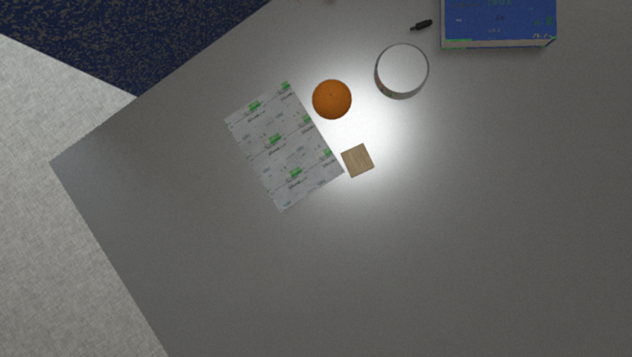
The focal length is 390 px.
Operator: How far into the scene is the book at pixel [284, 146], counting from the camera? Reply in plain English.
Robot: The camera's distance to the book at pixel [284, 146] comes out to 64.7 centimetres.
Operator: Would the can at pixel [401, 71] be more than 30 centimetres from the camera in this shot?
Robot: Yep.
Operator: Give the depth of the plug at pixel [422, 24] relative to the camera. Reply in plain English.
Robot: The estimated depth of the plug at pixel [422, 24] from the camera is 63.6 centimetres.
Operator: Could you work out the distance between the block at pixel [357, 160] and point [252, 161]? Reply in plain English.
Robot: From the block at pixel [357, 160] to point [252, 161] it is 17.6 centimetres.
